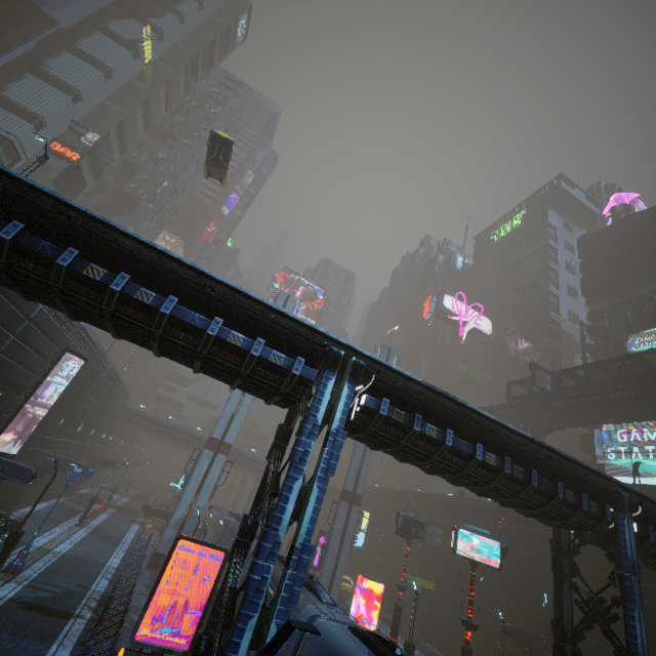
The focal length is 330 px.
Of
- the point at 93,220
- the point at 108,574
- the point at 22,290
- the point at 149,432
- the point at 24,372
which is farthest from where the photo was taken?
the point at 149,432

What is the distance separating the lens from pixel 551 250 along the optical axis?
216 feet

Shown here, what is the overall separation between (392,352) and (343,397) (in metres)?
31.4

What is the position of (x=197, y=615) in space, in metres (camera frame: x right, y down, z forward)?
(-8.99, 19.78, 22.56)

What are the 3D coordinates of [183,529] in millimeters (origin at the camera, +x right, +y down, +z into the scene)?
(-11580, 16196, 26375)

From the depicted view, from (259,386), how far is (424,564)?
39.2 metres

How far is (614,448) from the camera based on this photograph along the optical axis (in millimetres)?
35156

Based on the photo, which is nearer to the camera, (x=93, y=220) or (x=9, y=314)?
(x=93, y=220)

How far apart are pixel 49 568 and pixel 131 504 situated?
3465cm

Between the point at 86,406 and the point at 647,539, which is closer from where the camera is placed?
the point at 647,539

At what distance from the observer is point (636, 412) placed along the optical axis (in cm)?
2883

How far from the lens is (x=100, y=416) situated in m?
36.8

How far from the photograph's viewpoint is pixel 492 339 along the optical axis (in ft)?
219

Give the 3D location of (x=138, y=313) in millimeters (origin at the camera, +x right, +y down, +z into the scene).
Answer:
(-5167, -406, 8961)

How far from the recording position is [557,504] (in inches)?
493

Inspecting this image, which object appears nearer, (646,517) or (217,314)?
(217,314)

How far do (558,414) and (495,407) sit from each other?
642 cm

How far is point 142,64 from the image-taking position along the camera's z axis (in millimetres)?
46562

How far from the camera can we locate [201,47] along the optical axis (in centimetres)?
5316

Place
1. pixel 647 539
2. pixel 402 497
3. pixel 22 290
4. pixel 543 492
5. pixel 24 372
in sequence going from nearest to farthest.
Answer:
pixel 22 290 → pixel 543 492 → pixel 647 539 → pixel 24 372 → pixel 402 497

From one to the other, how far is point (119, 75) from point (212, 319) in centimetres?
5292

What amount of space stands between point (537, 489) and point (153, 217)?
225ft

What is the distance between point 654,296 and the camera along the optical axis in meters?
37.4
